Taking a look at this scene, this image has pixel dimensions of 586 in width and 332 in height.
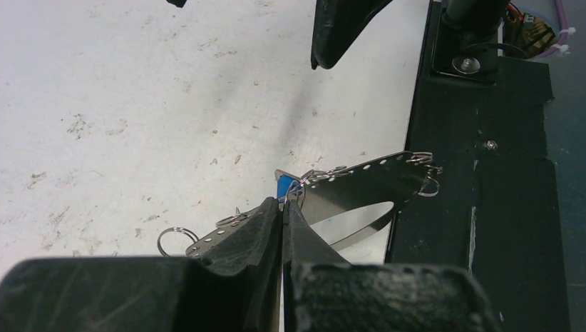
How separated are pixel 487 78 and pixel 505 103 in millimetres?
34

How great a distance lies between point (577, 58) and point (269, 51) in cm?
35.7

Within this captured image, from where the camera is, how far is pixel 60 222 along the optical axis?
28.7 cm

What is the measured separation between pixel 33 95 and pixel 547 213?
1.852 feet

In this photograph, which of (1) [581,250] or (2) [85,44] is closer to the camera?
(1) [581,250]

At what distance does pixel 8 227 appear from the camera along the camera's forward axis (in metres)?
0.287

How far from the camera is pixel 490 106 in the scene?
0.326m

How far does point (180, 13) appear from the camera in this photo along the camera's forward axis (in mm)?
436

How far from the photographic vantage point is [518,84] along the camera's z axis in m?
0.338

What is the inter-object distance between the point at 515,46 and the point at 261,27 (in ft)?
1.048

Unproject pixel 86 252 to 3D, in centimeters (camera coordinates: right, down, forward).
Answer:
(-18.4, 7.7, 27.1)

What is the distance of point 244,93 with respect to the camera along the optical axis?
35.5 centimetres

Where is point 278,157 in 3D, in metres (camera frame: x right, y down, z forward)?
(-0.015, -0.008, 0.309)

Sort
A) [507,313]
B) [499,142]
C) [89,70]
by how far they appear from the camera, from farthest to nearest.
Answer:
[89,70], [499,142], [507,313]

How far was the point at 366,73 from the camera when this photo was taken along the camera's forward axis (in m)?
0.360

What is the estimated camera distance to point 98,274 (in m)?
0.032

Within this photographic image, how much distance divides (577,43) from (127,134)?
1.735ft

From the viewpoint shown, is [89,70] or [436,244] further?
[89,70]

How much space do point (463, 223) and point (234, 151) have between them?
0.223 meters

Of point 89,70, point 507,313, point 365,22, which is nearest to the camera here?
point 365,22

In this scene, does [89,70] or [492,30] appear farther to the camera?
[89,70]

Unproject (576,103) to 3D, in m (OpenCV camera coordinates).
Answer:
(0.298, -0.065, 0.321)

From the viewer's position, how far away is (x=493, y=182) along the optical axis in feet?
0.928
